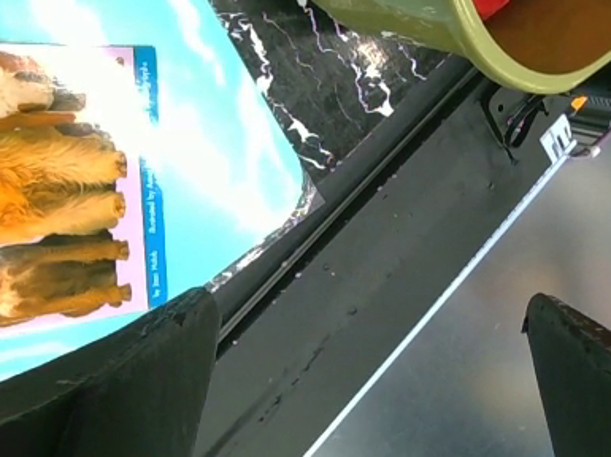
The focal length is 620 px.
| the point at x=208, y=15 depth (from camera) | 0.35m. |
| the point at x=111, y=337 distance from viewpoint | 0.11m. |
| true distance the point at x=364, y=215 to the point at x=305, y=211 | 0.05m. |
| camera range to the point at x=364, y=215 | 0.45m. |
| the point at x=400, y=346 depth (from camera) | 0.50m. |
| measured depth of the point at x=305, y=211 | 0.42m. |
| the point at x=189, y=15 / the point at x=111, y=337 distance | 0.27m. |
